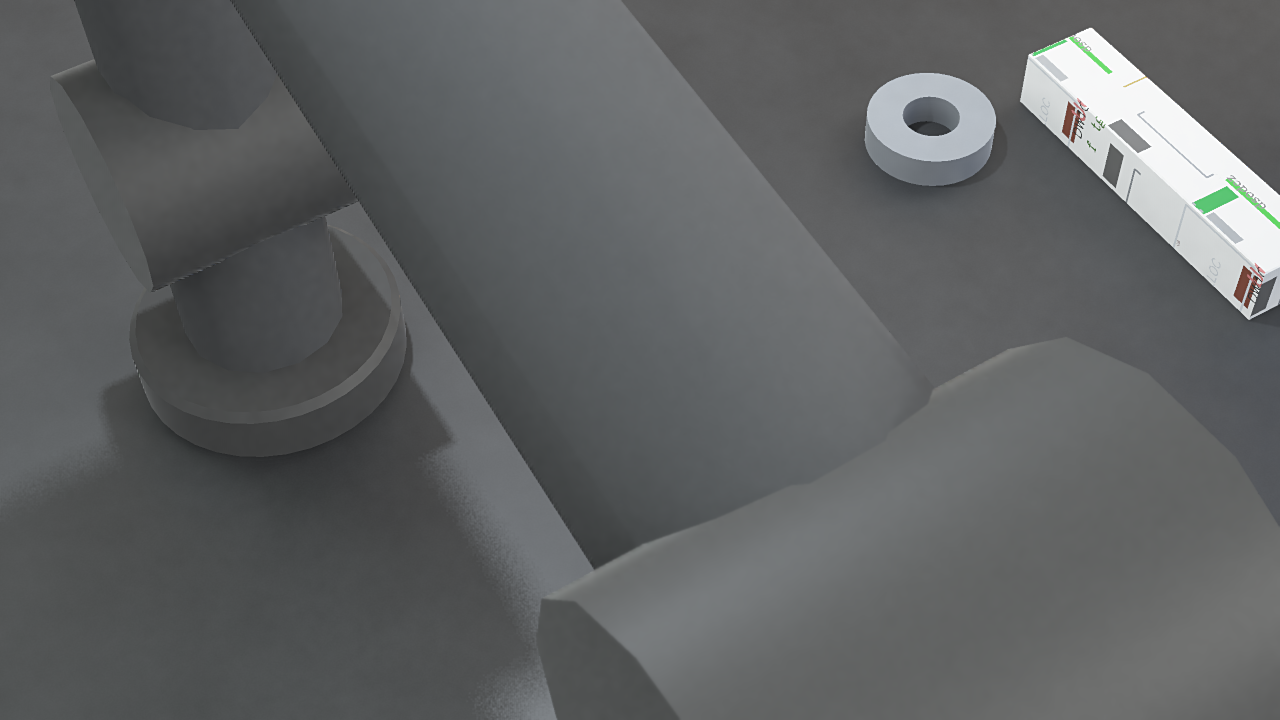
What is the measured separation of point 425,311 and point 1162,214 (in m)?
0.398

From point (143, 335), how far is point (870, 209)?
39.4cm

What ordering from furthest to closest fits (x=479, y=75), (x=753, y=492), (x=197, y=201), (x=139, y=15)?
(x=197, y=201) > (x=139, y=15) > (x=479, y=75) > (x=753, y=492)

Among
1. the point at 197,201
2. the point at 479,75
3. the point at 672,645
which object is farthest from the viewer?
the point at 197,201

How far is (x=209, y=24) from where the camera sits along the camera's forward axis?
2.535ft

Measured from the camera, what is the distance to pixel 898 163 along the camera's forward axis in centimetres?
104.3

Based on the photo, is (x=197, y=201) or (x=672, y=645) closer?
(x=672, y=645)

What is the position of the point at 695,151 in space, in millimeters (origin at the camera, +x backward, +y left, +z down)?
(-404, -12, -45)

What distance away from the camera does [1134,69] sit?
1.050m

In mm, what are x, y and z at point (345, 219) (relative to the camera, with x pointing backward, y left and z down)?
(-1041, 163, -78)

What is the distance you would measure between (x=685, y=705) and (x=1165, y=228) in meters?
0.765

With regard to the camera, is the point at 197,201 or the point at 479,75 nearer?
the point at 479,75

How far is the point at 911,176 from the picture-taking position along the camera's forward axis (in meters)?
1.045

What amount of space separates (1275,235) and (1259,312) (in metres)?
0.041

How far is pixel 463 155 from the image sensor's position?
406 millimetres

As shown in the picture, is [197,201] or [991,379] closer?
[991,379]

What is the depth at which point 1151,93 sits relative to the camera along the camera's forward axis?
1038 millimetres

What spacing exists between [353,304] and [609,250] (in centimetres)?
58.7

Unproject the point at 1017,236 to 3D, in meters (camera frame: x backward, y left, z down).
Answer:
(-1.022, -0.205, -0.067)

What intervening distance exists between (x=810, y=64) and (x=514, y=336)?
751 millimetres

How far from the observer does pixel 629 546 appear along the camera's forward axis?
36.9 centimetres

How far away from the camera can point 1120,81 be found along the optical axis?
1.044 m

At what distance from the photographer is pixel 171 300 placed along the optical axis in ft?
3.147
